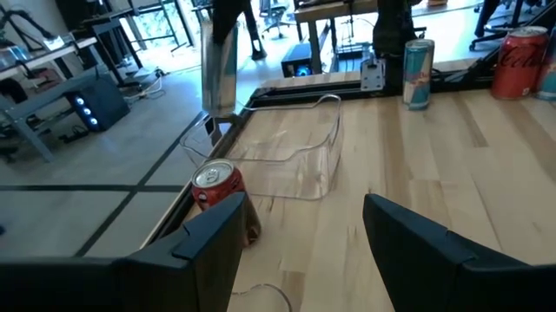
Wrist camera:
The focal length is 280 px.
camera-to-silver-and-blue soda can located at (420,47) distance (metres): 0.516
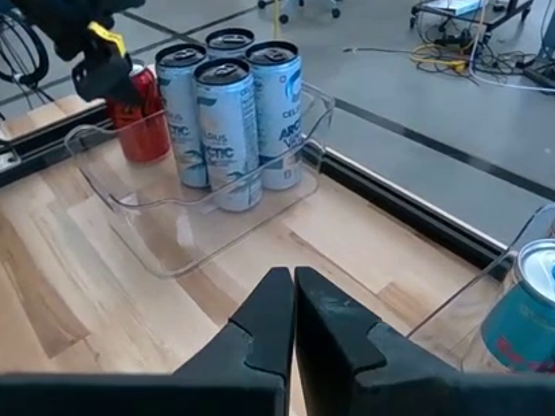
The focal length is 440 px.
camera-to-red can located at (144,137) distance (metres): 0.559
